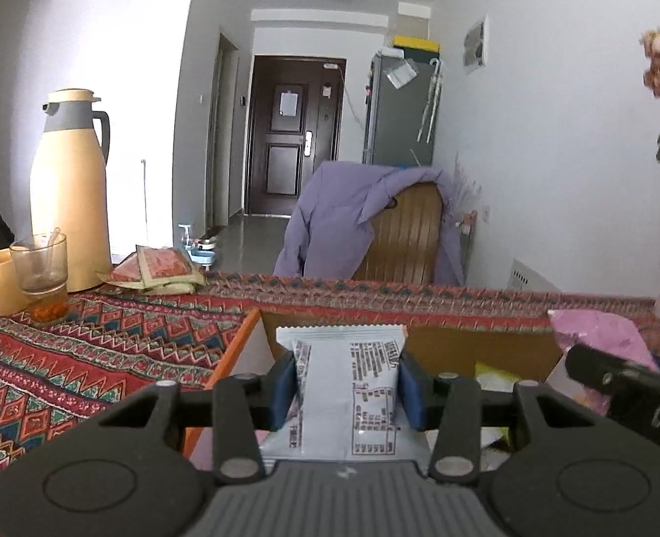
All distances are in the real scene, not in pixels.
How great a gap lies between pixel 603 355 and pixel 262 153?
475.9cm

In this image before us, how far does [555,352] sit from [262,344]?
0.295 metres

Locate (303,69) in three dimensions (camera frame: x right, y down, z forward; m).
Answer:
(-0.366, -2.533, 4.196)

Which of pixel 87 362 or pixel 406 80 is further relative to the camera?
pixel 406 80

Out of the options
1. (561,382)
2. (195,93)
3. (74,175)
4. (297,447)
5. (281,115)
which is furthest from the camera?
(281,115)

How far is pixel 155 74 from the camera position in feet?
7.250

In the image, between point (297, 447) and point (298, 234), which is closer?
point (297, 447)

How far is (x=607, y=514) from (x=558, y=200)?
4.598ft

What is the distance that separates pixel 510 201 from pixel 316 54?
363.1 cm

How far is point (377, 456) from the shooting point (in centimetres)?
11.0

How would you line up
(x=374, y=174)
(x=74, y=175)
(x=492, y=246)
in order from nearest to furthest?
(x=74, y=175) → (x=374, y=174) → (x=492, y=246)

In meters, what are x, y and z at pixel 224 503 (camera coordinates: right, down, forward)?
(-0.017, 0.037, 0.048)

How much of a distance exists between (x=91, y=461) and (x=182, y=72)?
287.6cm

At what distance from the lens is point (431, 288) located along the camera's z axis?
1.996ft

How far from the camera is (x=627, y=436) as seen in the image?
5.2cm

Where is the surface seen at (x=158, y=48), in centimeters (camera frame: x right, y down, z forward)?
(-128.9, -161.0, 214.6)

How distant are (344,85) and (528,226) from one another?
12.000 feet

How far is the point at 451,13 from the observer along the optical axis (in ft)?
7.615

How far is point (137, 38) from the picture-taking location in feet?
6.878

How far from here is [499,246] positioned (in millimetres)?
1647

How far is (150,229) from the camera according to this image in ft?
8.430

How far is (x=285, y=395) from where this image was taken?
114mm

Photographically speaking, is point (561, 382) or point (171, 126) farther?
point (171, 126)
